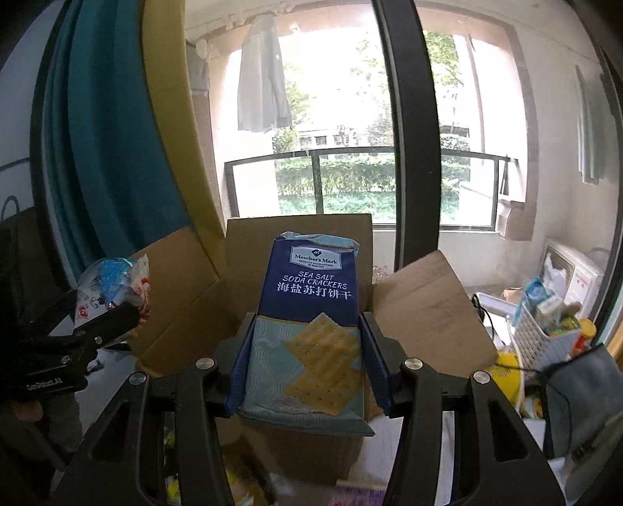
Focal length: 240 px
What distance is there between the spot at (160, 351) and the spot at (302, 98) (inches)? Roughly is fine.
72 in

Say the depth of the open cardboard box at (427, 311). Give it in inches. Roughly is fine.
9 in

How far away does the spot at (252, 318) sit from the point where this was shot (inches)? Roughly is fine.
4 in

From the camera, how far is the blue cracker pack at (310, 316) (inches)? Roughly is fine.
4 in

distance camera the spot at (302, 98)
Give it in inches. Roughly is fine.
60 in

Is the spot at (140, 348) farther from the camera than the spot at (367, 225), or is it the other way around?
the spot at (367, 225)

From the camera, how far is the spot at (296, 395) (inches)? Roughly is fine.
3 in

Give me the depth of the spot at (160, 351). Give it in inches. Roughly is fine.
10 in

